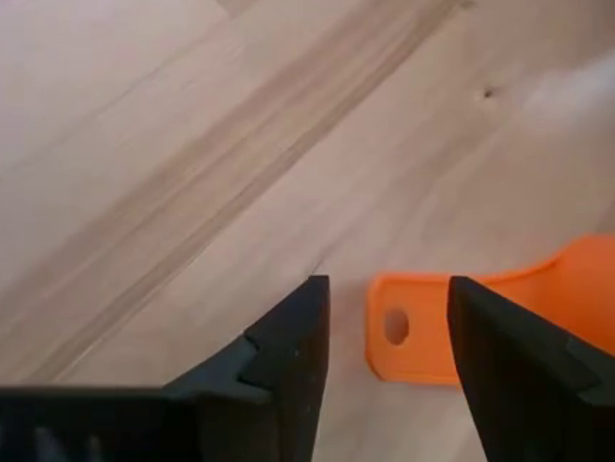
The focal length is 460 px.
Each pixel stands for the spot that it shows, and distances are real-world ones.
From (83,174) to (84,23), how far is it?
4.4 cm

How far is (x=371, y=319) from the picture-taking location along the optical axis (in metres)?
0.13

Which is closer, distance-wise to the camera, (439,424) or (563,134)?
(439,424)

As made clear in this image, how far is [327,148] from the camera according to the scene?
141 mm

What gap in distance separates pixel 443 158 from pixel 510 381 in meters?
0.09

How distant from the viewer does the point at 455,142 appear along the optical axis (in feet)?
0.51

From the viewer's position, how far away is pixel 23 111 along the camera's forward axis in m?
0.12

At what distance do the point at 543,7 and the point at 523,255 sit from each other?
0.362ft

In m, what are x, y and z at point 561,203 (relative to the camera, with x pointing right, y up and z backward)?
(0.093, 0.010, -0.162)

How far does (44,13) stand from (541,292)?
16.6 cm

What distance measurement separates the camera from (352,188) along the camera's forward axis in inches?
5.51

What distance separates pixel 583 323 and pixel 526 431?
0.245 feet

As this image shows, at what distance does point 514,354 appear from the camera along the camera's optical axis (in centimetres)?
7.1

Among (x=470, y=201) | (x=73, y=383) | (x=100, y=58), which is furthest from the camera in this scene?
(x=470, y=201)

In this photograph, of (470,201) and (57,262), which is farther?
(470,201)

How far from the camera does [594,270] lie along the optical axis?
0.429 feet

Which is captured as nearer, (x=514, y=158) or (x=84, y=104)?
(x=84, y=104)

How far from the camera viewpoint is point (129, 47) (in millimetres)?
131

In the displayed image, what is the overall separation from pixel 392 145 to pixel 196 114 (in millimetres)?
61

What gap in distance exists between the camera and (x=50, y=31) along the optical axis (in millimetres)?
126

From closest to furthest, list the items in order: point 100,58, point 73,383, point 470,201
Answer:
point 73,383 < point 100,58 < point 470,201

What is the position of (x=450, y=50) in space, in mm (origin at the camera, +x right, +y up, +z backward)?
(53, 66, -165)

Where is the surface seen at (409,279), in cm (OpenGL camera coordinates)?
(3.0, -1.4, -13.3)
